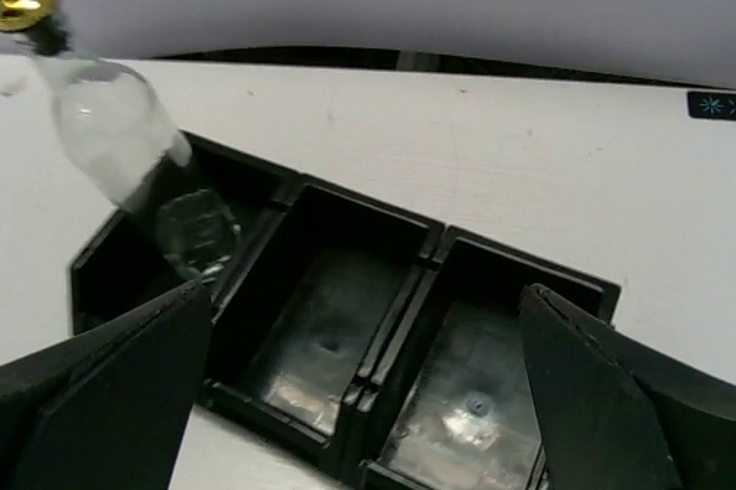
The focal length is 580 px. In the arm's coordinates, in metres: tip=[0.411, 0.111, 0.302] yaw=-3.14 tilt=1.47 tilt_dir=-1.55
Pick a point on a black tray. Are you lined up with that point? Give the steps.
Black tray: at (406, 289)
Spot straight below the gripper: (433, 488)
Gap right in the image ≈ -0.009 m
Gap up in the image ≈ 0.109 m
Image right, in the arm's axes = (cos(yaw), sin(yaw)) = (cos(-3.14), sin(-3.14)) = (-1.000, -0.002)
Image up, in the arm's axes = (-sin(yaw), cos(yaw)) = (0.002, -1.000)
Move = gap right × image right + gap up × image up = -0.009 × (-1.000, -0.002) + 0.109 × (0.002, -1.000) = (0.009, -0.109) m
Goal = tip + move = (0.411, 0.111) + (0.009, -0.109) = (0.420, 0.002) m
Distance to move = √(0.009² + (-0.109)²) = 0.109 m
Lined up (within 0.02 m)? 0.109 ≥ 0.02, so no
